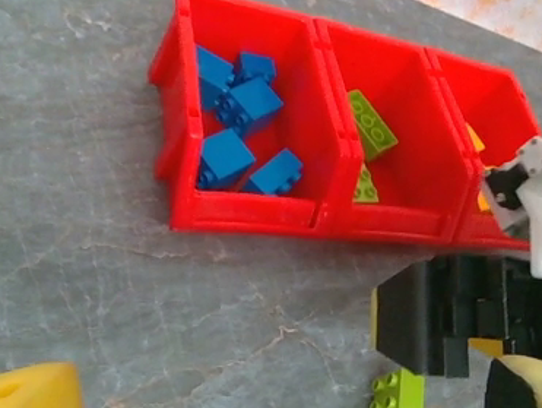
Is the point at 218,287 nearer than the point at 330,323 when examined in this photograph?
Yes

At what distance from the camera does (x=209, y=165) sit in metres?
0.401

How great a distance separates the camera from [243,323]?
0.393 metres

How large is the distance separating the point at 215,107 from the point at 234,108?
20 millimetres

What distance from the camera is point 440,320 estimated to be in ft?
0.990

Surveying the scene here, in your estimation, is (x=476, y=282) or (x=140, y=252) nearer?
(x=476, y=282)

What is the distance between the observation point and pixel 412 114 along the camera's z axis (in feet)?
1.695

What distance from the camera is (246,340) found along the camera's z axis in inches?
15.27

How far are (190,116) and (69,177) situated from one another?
98 mm

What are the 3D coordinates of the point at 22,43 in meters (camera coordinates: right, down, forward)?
(-0.186, -0.120, 0.423)

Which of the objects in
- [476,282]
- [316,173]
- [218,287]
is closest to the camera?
[476,282]

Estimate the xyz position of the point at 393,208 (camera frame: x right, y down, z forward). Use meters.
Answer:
(0.095, 0.003, 0.445)

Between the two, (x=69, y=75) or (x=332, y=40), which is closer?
(x=69, y=75)

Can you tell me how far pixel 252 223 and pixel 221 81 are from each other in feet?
0.409

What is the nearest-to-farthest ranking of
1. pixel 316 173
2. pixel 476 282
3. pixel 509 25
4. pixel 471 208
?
1. pixel 476 282
2. pixel 316 173
3. pixel 471 208
4. pixel 509 25

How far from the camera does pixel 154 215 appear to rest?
0.402 metres

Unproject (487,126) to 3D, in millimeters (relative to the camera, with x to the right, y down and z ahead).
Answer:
(224, -80, 589)

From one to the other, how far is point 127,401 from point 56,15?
0.301 metres

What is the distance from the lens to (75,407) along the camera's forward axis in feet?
0.316

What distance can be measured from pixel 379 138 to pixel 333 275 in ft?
0.466

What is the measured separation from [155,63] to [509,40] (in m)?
0.569

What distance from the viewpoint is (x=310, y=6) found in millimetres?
615

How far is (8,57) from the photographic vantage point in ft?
1.350
